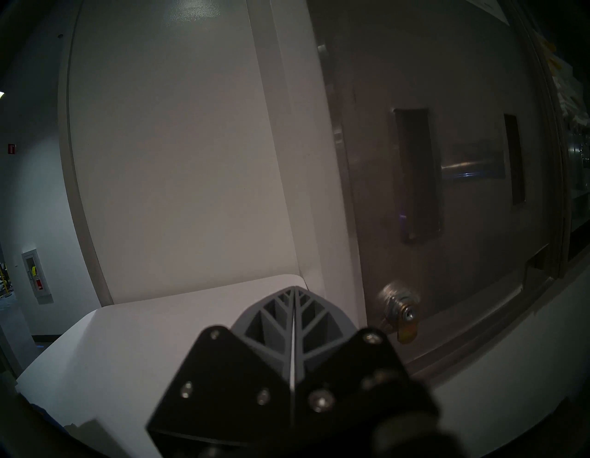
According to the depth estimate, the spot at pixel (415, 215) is 14 cm from the camera.
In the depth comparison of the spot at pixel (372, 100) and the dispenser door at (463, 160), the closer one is the spot at pixel (372, 100).
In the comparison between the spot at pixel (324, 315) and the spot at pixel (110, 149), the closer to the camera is the spot at pixel (324, 315).
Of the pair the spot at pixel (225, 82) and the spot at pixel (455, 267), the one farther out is the spot at pixel (225, 82).
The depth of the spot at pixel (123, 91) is 38 cm.
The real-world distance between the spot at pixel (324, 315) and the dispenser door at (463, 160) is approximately 15 cm.
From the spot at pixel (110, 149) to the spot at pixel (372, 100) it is 51 cm.
